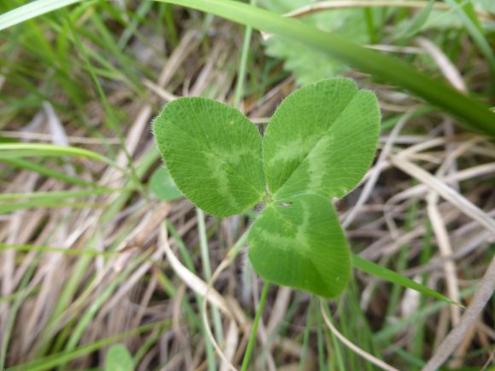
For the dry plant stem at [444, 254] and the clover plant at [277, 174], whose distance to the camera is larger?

The dry plant stem.

